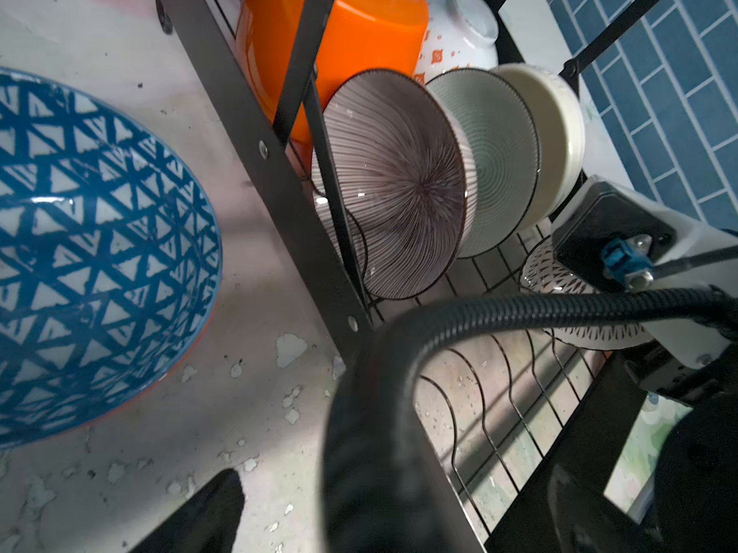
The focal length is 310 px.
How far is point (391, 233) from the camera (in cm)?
21.8
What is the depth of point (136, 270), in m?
0.151
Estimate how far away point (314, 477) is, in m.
0.186
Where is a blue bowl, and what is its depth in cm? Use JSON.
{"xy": [88, 236], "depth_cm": 14.6}
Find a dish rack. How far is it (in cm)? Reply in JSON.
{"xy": [552, 399], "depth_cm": 29.1}
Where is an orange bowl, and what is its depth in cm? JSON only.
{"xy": [375, 32], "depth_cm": 16.6}
